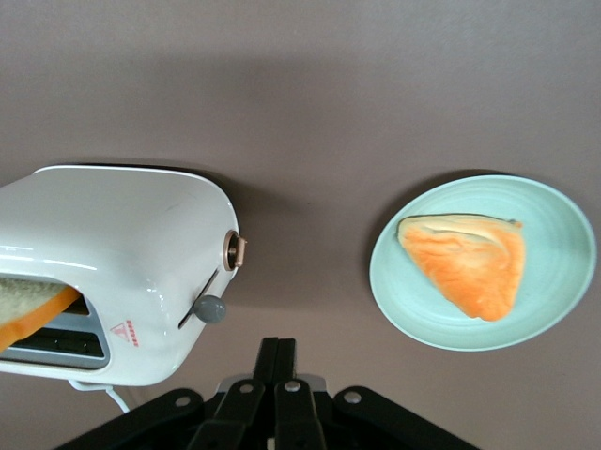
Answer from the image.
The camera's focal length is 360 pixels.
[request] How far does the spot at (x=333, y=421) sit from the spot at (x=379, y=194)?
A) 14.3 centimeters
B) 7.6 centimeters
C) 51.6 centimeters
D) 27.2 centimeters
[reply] D
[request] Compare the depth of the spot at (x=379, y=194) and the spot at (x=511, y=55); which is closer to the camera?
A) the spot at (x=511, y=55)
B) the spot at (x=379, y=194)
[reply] A
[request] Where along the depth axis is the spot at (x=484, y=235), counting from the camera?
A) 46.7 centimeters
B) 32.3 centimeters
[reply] B
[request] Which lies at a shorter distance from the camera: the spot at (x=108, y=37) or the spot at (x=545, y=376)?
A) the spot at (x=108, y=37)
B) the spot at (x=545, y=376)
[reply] A
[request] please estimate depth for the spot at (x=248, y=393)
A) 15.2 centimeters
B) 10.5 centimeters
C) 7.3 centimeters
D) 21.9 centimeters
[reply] B
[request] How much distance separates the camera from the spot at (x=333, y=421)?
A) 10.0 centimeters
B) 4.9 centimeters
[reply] A
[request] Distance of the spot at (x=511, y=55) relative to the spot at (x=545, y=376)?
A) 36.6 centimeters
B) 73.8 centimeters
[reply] A
